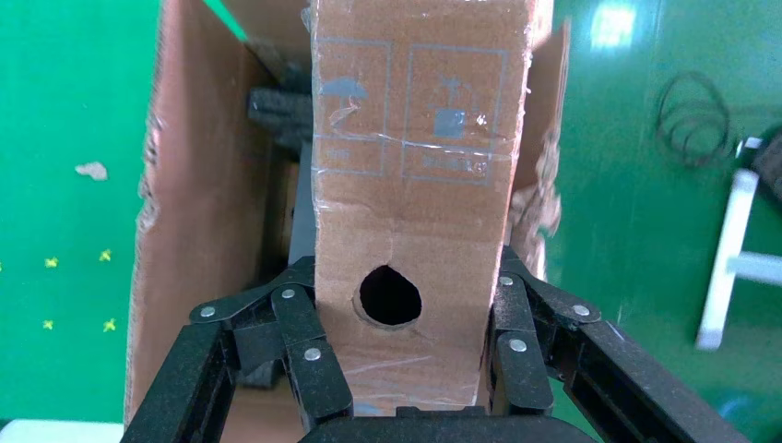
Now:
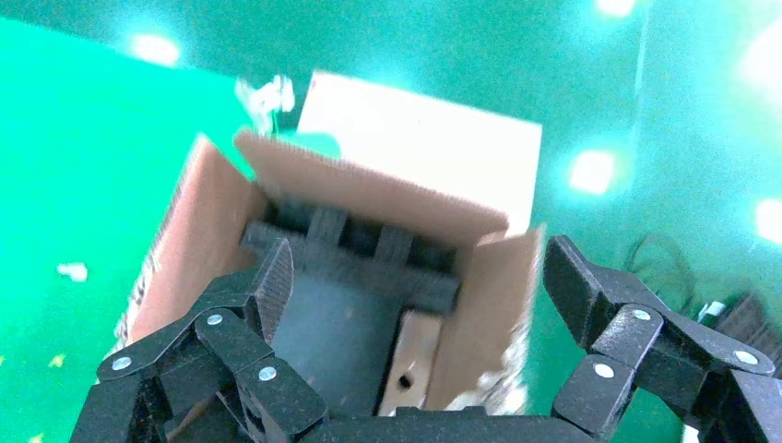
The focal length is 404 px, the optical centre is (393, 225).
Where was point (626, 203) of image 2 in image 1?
[657, 38]
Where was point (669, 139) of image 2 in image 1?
out of view
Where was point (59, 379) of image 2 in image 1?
[111, 272]
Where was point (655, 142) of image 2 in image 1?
out of view
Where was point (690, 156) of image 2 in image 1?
out of view
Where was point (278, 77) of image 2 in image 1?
out of view
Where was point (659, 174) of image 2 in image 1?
[697, 0]
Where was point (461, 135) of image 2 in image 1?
out of view
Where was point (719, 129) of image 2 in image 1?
out of view
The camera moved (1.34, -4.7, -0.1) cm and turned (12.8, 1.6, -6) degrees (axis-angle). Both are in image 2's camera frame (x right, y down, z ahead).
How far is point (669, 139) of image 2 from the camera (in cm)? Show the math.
In image 1: out of view, so can't triangulate
Depth by eye ≈ 50.4 cm
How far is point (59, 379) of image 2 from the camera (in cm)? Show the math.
In image 1: (111, 272)
Lens distortion: small
With the camera's turn undone = (111, 272) rotated by (-12.8, -1.6, 6) degrees = (72, 336)
Disparity in y = 336 - 379 = -43 px
Pixels from centre = 336 - 225 = 111 px
Depth = (focal length × move down - pixels from centre × move ahead) / disparity = (404 × (-4.7) - 111 × (-0.1)) / (-43) = (-1898.8 - (-11.1)) / (-43) = -1887.7 / (-43) = 43.9 cm
